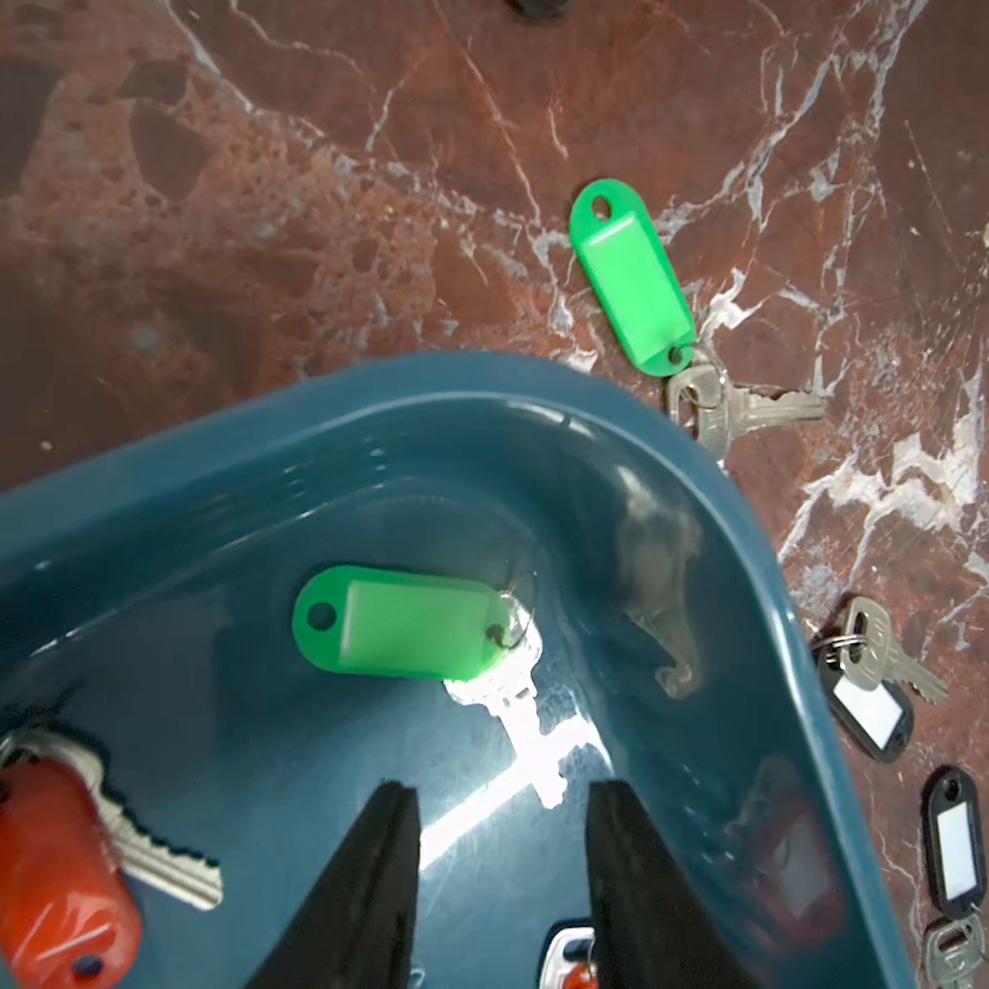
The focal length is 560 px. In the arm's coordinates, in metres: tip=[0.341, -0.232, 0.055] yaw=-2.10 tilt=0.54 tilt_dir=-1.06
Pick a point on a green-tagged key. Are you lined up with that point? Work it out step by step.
Green-tagged key: at (399, 621)
Going straight down, the gripper lands at: (455, 719)
Offset right in the picture ≈ -0.014 m
Offset up in the picture ≈ 0.024 m
Picture right, in the arm's axes = (cos(yaw), sin(yaw)) = (cos(-2.10), sin(-2.10)) = (-0.505, -0.863)
Picture up, in the arm's axes = (-sin(yaw), cos(yaw)) = (0.863, -0.505)
Move = offset right · picture right + offset up · picture up = -0.014 · (-0.505, -0.863) + 0.024 · (0.863, -0.505) = (0.028, 0.000) m
New position = tip + move = (0.341, -0.232) + (0.028, 0.000) = (0.369, -0.232) m
Distance to move = √(0.028² + 0.000²) = 0.028 m
Lined up (within 0.02 m)? 0.028 ≥ 0.02, so no
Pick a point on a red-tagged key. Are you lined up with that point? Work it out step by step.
Red-tagged key: at (42, 861)
Going straight down, the gripper lands at: (455, 719)
Offset right in the picture ≈ -0.082 m
Offset up in the picture ≈ -0.014 m
Picture right, in the arm's axes = (cos(yaw), sin(yaw)) = (cos(-2.10), sin(-2.10)) = (-0.505, -0.863)
Picture up, in the arm's axes = (-sin(yaw), cos(yaw)) = (0.863, -0.505)
Move = offset right · picture right + offset up · picture up = -0.082 · (-0.505, -0.863) + (-0.014) · (0.863, -0.505) = (0.029, 0.078) m
New position = tip + move = (0.341, -0.232) + (0.029, 0.078) = (0.370, -0.154) m
Distance to move = √(0.029² + 0.078²) = 0.083 m
Lined up (within 0.02 m)? 0.083 ≥ 0.02, so no
